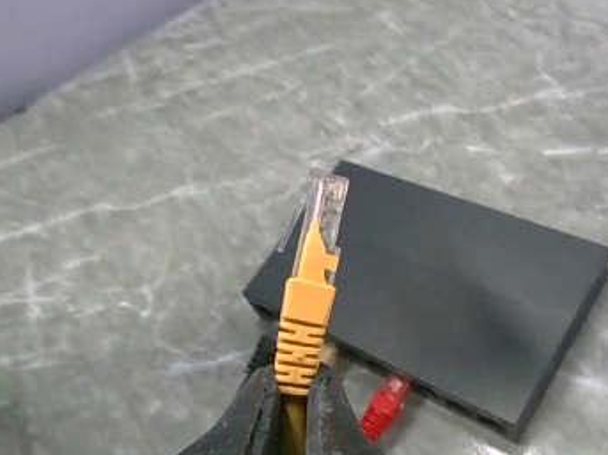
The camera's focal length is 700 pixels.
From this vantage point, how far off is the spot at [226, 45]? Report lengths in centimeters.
About 55.2 cm.
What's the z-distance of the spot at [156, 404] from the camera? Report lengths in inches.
The camera is 14.9 in from the spot at [156, 404].
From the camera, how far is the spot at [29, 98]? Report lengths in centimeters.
64.0 cm from the camera.
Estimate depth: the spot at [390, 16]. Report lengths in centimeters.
Approximately 51.1 cm.
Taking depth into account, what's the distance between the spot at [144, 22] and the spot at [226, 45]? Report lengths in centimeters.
My estimate is 12.6 cm.
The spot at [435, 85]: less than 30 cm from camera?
no
